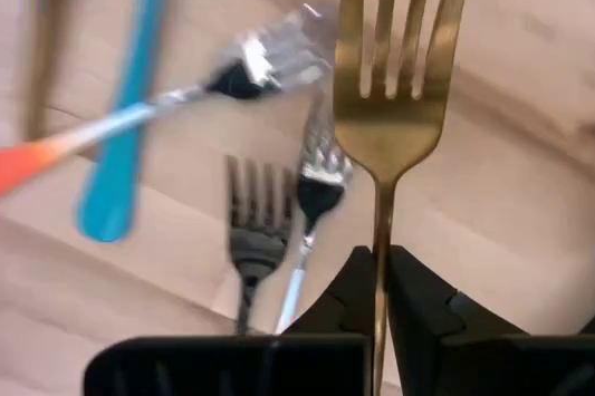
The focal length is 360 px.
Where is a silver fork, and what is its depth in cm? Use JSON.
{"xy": [259, 234], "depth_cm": 15.3}
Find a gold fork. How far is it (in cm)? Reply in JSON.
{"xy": [389, 126], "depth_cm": 9.0}
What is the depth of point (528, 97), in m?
0.134
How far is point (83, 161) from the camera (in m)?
0.143
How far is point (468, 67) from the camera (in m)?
0.130
